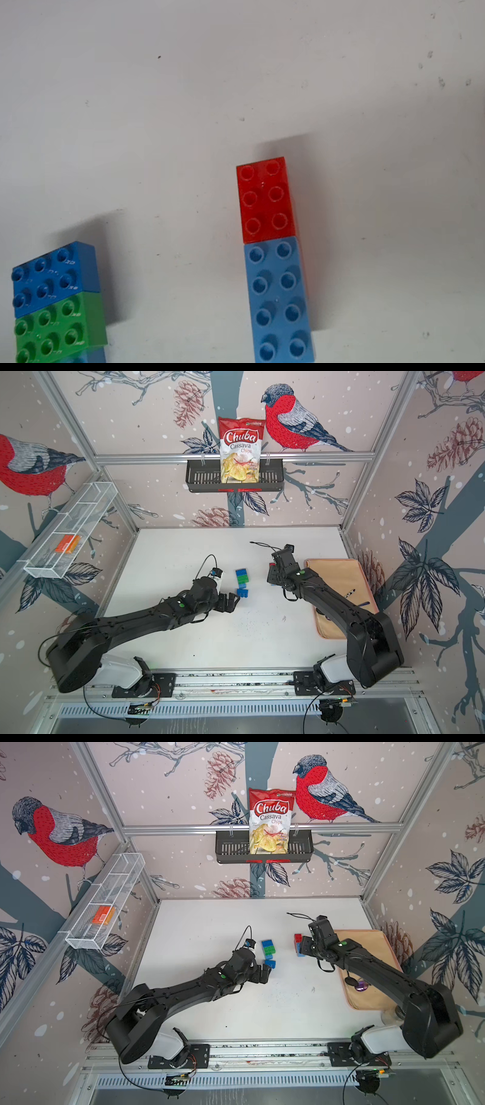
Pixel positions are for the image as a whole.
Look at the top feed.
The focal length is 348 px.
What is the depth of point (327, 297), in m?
0.224
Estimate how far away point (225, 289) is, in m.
0.239
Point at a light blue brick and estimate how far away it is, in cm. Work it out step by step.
Location: (277, 261)
Endpoints: (249, 306), (306, 299)
Size in pixels = √((306 − 249)² + (306 − 299)²) = 57 px
Real size ≈ 3.2 cm
Depth = focal length × real size / size in pixels = 348 × 3.2 / 57 = 19.5 cm
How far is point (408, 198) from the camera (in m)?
0.235
